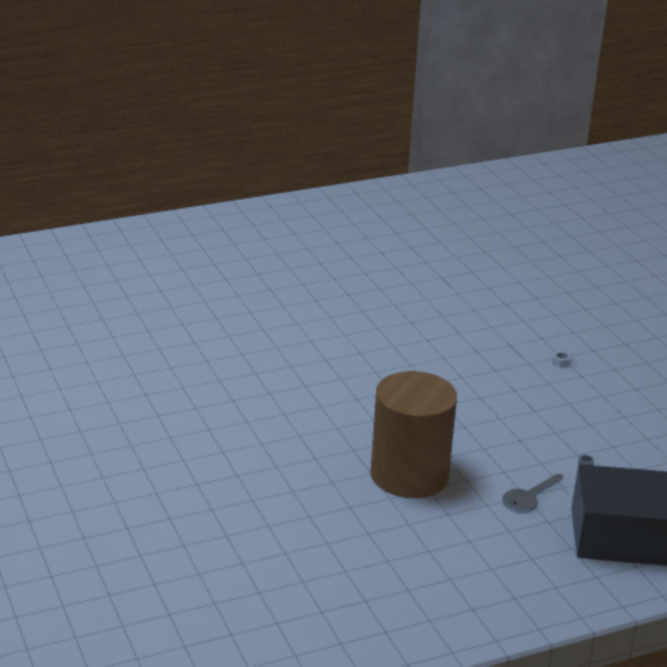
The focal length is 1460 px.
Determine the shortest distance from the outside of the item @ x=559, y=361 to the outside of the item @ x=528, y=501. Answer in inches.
5.4in

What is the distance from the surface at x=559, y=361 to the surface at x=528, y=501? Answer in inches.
6.9in

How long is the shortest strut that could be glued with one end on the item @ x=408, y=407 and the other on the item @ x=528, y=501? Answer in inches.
1.5in

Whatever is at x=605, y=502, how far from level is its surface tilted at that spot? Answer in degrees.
0°

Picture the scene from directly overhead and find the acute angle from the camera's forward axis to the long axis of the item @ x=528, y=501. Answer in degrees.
45°

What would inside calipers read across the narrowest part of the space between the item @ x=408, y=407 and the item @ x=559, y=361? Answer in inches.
6.2in

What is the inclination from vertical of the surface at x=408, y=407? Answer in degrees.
88°

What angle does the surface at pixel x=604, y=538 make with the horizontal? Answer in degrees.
90°

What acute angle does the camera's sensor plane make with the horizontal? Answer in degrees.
59°

